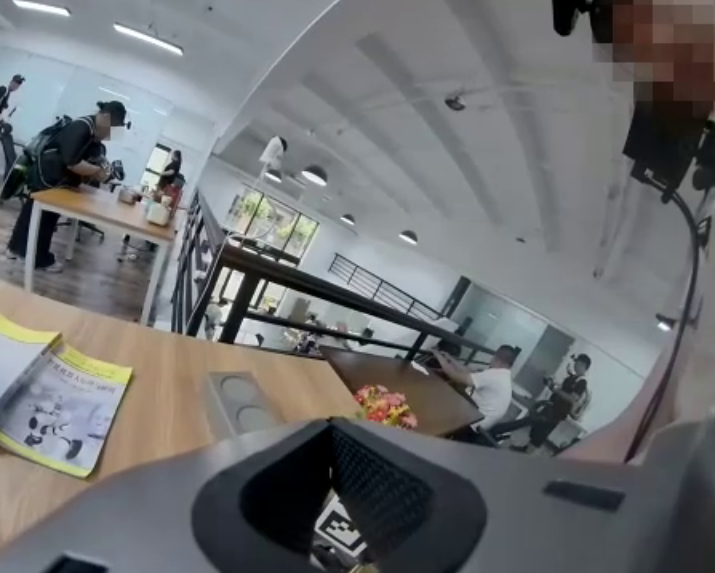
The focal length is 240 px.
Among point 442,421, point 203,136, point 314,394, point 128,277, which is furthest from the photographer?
point 203,136

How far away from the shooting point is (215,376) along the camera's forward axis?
0.443 metres

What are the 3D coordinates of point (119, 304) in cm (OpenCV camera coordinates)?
(-197.0, 13.8, 144.9)

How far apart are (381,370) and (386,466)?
121.0cm

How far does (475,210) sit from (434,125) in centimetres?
232.4

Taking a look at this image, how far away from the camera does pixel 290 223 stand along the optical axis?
6315 millimetres

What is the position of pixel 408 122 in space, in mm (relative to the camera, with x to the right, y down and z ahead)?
(842, -2517, 3363)

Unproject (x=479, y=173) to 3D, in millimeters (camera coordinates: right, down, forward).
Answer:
(2058, -1874, 3731)

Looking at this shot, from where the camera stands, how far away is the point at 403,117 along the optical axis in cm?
328.7

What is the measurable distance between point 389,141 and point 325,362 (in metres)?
4.329

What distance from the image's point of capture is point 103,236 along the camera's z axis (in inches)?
83.87

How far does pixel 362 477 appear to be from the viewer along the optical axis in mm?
79

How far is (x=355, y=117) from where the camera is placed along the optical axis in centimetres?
371.5

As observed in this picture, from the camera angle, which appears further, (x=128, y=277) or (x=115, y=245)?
(x=115, y=245)

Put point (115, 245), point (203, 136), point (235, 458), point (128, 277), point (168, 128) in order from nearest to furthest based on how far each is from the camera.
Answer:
1. point (235, 458)
2. point (128, 277)
3. point (115, 245)
4. point (168, 128)
5. point (203, 136)

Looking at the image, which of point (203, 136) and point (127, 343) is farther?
point (203, 136)

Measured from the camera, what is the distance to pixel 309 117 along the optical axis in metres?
4.099

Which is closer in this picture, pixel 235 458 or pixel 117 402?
pixel 235 458

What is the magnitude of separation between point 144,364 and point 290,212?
6426 mm

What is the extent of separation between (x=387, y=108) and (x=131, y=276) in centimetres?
402.9

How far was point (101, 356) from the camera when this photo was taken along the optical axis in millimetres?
340

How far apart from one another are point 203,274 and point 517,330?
631.1 cm

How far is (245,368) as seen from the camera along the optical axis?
629 mm
